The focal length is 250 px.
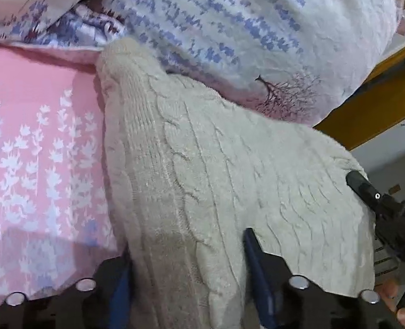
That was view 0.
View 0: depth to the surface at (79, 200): 12 cm
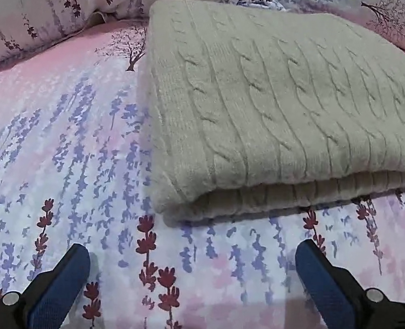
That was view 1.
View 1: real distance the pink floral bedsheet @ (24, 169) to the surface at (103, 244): 9 cm
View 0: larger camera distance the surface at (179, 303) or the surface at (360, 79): the surface at (360, 79)
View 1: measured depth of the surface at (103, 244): 11 cm
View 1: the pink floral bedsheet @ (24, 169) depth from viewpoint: 14 cm
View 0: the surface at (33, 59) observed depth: 13 cm
